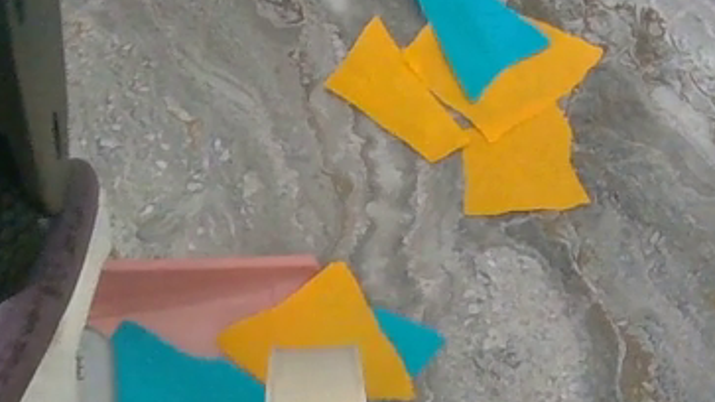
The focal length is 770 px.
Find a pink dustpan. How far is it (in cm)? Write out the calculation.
Position in the image: (182, 298)
Edges: (203, 258), (206, 355)
Apparent size = sqrt((206 - 203)**2 + (355 - 258)**2) = 97 px
Actual size ~ 3.2 cm
Depth = focal length * actual size / apparent size = 770 * 3.2 / 97 = 25.4 cm
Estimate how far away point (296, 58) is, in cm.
31.5
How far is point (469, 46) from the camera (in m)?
0.319
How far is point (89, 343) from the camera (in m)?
0.166
